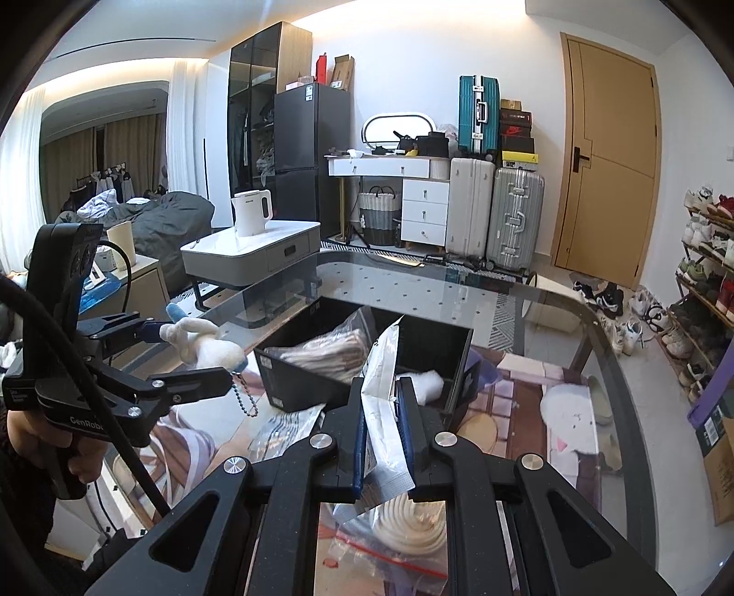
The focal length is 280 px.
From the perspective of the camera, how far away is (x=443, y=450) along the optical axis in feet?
0.238

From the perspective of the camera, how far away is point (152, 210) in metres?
1.388

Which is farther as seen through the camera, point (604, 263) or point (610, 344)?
point (604, 263)

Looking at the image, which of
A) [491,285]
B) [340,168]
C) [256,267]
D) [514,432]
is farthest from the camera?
[340,168]

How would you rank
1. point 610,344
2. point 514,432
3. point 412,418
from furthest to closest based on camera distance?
1. point 610,344
2. point 514,432
3. point 412,418

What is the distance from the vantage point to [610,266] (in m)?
1.787

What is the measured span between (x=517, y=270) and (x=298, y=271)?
163.9cm

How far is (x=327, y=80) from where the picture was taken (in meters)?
1.871

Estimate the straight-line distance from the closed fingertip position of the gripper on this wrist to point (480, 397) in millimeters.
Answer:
194

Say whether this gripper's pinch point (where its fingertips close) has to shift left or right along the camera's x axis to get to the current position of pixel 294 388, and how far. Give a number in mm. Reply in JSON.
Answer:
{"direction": "left", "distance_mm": 75}

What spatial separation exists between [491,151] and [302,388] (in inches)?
75.98

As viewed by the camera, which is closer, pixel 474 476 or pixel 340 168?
pixel 474 476

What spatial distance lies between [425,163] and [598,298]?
57.32 inches

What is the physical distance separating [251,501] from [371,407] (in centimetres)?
5.4

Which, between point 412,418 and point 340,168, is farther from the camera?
point 340,168

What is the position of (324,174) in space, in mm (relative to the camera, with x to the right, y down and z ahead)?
(-472, -1192, 2101)

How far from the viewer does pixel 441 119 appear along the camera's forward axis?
5.998 feet

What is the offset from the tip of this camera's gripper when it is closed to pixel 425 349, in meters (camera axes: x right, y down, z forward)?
(0.046, -0.003, 0.166)

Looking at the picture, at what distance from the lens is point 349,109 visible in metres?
2.054

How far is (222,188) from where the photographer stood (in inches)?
102.87

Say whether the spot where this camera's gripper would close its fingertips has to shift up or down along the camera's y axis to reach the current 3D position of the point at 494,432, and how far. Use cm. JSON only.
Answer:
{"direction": "down", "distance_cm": 7.5}

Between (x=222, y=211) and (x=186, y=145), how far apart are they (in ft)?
3.516

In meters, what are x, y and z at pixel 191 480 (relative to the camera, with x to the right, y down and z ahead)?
(-0.166, 0.142, 0.174)

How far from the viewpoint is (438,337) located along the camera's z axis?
282 millimetres

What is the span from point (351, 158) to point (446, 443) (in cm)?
222.8

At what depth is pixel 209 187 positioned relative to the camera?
2671 millimetres

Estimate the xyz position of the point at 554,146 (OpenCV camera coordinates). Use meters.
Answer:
(1.355, -1.336, 1.584)
